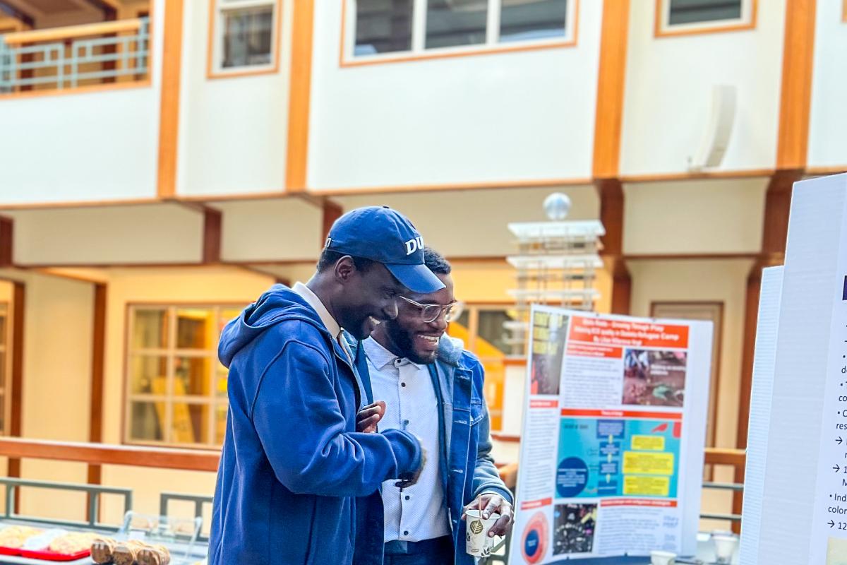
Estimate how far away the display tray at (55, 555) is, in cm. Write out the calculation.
Endpoints: (20, 555), (89, 555)
Real span ≈ 23.2 cm
Span in pixels = 89 − 20 = 69 px
Focal length ≈ 710 px
Distance from the camera = focal length × real span / span in pixels = 710 × 23.2 / 69 = 238.7 cm
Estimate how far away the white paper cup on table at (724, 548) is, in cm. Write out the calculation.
Endpoints: (724, 532), (724, 564)
Real span ≈ 13.0 cm
Span in pixels = 564 − 532 = 32 px
Distance from the camera = focal length × real span / span in pixels = 710 × 13.0 / 32 = 288.4 cm
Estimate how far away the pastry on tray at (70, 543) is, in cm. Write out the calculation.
Endpoints: (49, 543), (91, 546)
Real span ≈ 14.5 cm
Span in pixels = √((91 − 49)² + (546 − 543)²) = 42 px
Distance from the camera = focal length × real span / span in pixels = 710 × 14.5 / 42 = 245.1 cm
